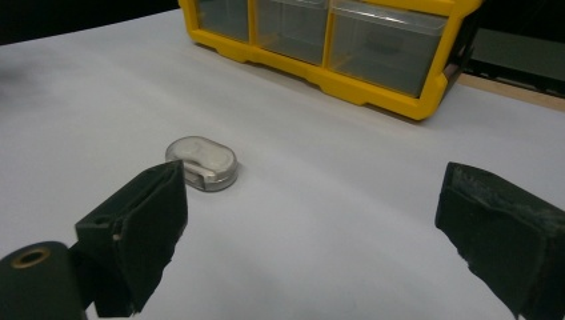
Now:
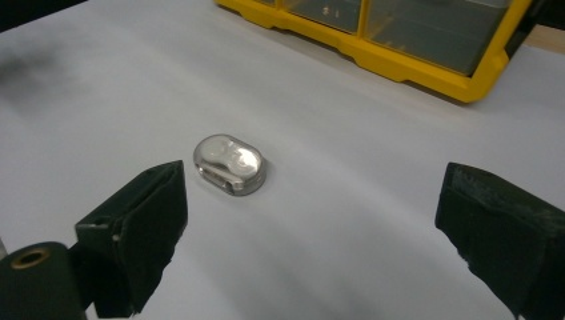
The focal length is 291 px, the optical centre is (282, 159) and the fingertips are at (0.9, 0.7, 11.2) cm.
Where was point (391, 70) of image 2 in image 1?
[352, 94]
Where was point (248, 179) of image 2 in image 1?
[221, 173]
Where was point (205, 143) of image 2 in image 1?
[178, 143]
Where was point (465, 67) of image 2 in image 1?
[414, 90]
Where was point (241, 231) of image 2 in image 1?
[212, 223]
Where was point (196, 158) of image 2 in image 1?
[168, 155]
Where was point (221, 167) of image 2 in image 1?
[194, 163]
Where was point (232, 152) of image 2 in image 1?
[205, 150]
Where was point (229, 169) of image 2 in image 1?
[201, 164]
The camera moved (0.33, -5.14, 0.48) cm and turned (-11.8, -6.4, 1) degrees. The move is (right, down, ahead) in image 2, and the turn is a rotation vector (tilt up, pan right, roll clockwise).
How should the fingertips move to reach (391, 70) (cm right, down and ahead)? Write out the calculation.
Same point in image 1: (352, 94)
Lens distortion: small
Corrected for the turn = (352, 94) rotated by (11.8, 6.4, -1) degrees = (392, 22)
Parallax in y = 22 - 70 = -48 px
Pixels from centre = 22 - 159 = -137 px
Depth = (focal length * move down - pixels from centre * move ahead) / parallax = (291 * (-5.14) - (-137) * 0.48) / (-48) = (-1495.74 - (-65.76)) / (-48) = -1429.98 / (-48) = 29.8 cm
Right of the camera: about 11.3 cm
Down from the camera: about -9.2 cm
From the fingertips = (right, down, depth) - fingertips = (11.3, -9.2, 29.8) - (0.9, 0.7, 11.2) = (10.4, -9.9, 18.6) cm
Between the fingers? no
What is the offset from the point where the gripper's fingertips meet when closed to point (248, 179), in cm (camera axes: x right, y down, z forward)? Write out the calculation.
Same point in image 1: (221, 173)
Lens distortion: small
Corrected for the turn = (221, 173) rotated by (11.8, 6.4, -1) degrees = (254, 114)
Parallax in y = 114 - 179 = -65 px
Pixels from centre = 114 - 159 = -45 px
Depth = (focal length * move down - pixels from centre * move ahead) / parallax = (291 * (-5.14) - (-45) * 0.48) / (-65) = (-1495.74 - (-21.6)) / (-65) = -1474.14 / (-65) = 22.7 cm
Right of the camera = (x - centre x) * depth / focal length = (248 - 282) * 22.7 / 291 = -2.7 cm
Down from the camera = (y - centre y) * depth / focal length = (179 - 159) * 22.7 / 291 = 1.6 cm
From the fingertips = (right, down, depth) - fingertips = (-2.7, 1.6, 22.7) - (0.9, 0.7, 11.2) = (-3.6, 0.9, 11.5) cm
Between the fingers? no
